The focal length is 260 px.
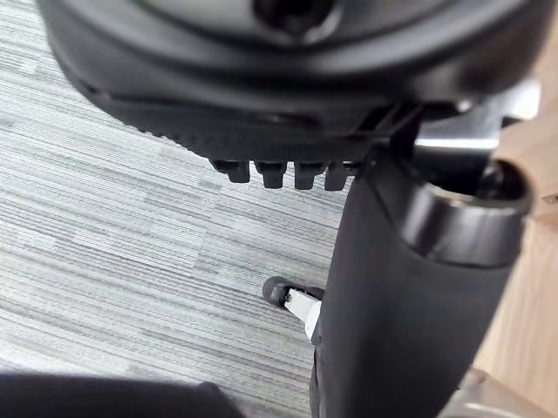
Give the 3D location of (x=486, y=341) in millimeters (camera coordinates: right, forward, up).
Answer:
(379, 500, -233)

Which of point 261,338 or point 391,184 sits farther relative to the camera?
point 261,338

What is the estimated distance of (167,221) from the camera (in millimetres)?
532

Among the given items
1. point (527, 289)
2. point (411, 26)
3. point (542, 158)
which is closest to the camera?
point (411, 26)

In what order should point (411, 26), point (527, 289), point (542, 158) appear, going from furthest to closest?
1. point (527, 289)
2. point (542, 158)
3. point (411, 26)

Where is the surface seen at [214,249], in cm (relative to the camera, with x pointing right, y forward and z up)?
(-15.5, 53.1, -5.7)

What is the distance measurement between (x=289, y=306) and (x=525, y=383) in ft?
1.480

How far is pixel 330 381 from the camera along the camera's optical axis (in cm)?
6.8

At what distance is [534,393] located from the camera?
458 millimetres

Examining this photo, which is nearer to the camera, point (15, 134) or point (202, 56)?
point (202, 56)

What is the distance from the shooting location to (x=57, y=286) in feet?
1.657

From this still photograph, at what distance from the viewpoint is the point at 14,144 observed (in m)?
0.533

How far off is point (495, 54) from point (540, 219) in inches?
23.97

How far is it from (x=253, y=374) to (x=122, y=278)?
319 millimetres

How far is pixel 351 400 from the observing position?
0.201ft

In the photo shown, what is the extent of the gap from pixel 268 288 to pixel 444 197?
48.7cm

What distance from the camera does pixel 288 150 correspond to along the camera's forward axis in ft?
0.223

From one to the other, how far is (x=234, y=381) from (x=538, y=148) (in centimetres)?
61.6

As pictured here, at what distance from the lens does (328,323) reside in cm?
7.0

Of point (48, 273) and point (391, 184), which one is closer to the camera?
point (391, 184)

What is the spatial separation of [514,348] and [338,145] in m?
0.625

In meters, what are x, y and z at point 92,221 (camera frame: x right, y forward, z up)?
(-0.400, 0.524, 0.000)

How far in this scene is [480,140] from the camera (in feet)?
0.149
